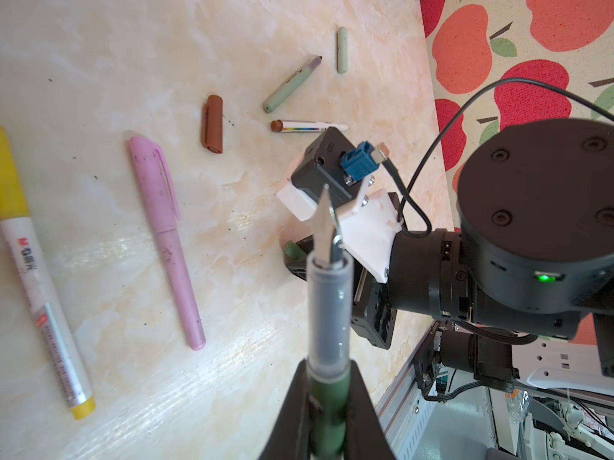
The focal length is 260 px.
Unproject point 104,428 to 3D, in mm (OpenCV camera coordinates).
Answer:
(-114, 106, 158)

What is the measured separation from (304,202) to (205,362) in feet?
0.450

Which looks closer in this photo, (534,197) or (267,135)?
(534,197)

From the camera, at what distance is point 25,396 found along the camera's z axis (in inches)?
5.46

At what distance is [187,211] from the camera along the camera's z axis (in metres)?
0.196

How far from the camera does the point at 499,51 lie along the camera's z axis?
1.848 feet

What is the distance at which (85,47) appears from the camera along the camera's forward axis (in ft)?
0.536

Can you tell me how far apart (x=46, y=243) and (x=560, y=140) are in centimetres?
24.2

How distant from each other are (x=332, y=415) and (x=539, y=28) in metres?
0.803

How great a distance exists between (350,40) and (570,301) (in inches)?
15.73

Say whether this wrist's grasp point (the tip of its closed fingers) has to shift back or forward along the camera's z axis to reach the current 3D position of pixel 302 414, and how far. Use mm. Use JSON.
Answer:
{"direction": "back", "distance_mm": 26}

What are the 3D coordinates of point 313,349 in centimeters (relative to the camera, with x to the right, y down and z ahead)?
(0.2, 2.9, 6.7)

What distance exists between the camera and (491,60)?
0.578 m

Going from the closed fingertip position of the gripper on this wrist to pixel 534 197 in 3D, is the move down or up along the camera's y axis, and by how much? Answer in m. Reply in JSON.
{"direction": "up", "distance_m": 0.060}

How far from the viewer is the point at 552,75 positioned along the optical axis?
511 millimetres

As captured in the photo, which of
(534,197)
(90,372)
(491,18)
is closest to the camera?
(534,197)

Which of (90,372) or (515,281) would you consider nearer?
(515,281)

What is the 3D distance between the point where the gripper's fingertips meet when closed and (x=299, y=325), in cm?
17.2

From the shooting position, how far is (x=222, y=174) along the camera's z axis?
0.712 ft

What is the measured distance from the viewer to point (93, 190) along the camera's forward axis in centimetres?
16.2

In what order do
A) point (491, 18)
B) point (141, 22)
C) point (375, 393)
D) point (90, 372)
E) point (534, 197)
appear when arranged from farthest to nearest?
point (491, 18) > point (375, 393) > point (141, 22) > point (90, 372) > point (534, 197)

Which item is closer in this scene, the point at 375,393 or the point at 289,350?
the point at 289,350

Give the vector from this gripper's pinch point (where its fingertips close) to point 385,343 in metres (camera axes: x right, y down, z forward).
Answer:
(0.053, 0.030, 0.095)

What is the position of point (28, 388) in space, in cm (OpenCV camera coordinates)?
(-13.6, 7.3, 13.9)

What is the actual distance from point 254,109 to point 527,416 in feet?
5.124

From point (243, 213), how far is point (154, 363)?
0.380ft

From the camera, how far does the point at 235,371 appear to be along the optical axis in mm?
213
